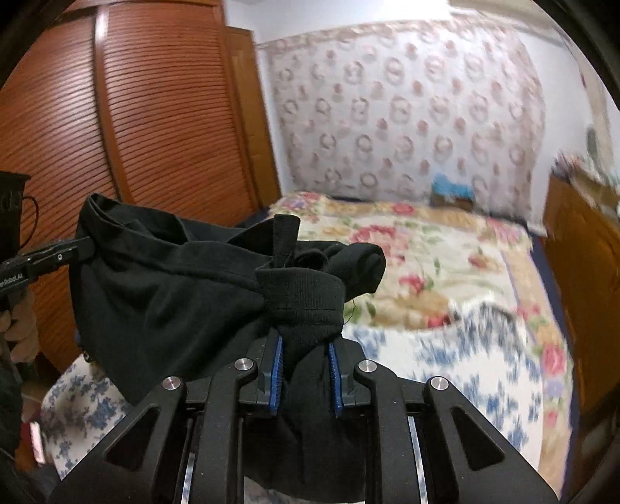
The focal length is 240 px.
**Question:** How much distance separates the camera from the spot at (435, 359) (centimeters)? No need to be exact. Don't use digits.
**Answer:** Twenty-two centimetres.

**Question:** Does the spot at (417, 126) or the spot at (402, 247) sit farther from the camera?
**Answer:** The spot at (417, 126).

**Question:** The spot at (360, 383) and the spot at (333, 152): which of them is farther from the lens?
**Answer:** The spot at (333, 152).

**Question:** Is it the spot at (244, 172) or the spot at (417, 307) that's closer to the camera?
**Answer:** The spot at (417, 307).

